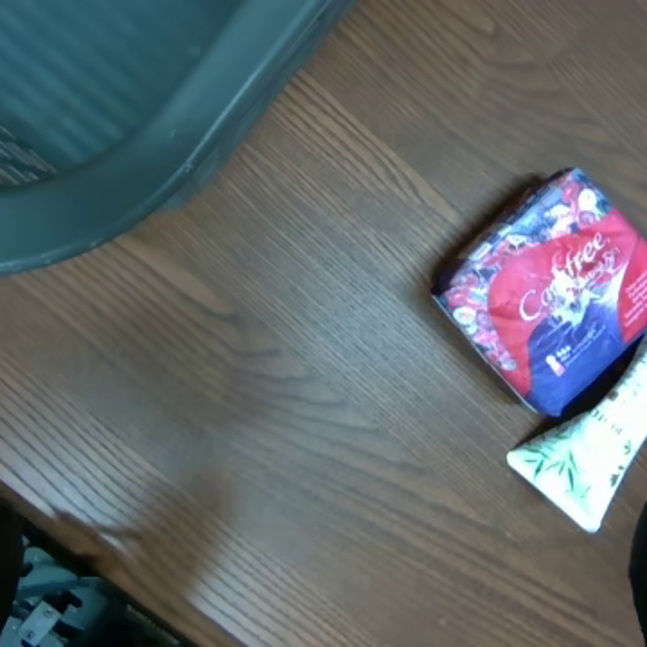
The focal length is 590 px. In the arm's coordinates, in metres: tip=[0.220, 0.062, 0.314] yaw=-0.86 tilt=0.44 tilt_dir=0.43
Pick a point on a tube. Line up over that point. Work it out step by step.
Tube: at (576, 459)
Going straight down, the gripper lands at: (255, 358)
Gap right in the image ≈ 0.219 m
Gap up in the image ≈ -0.066 m
Image right, in the arm's axes = (cos(yaw), sin(yaw)) = (cos(-0.86), sin(-0.86)) = (0.652, -0.758)
Image up, in the arm's axes = (-sin(yaw), cos(yaw)) = (0.758, 0.652)
Move = gap right * image right + gap up * image up = 0.219 * (0.652, -0.758) + (-0.066) * (0.758, 0.652) = (0.093, -0.209) m
Target = tip + move = (0.220, 0.062) + (0.093, -0.209) = (0.313, -0.147) m
Distance to move = sqrt(0.093^2 + (-0.209)^2) = 0.229 m
Lined up to begin with (within 0.02 m)? 0.229 >= 0.02, so no
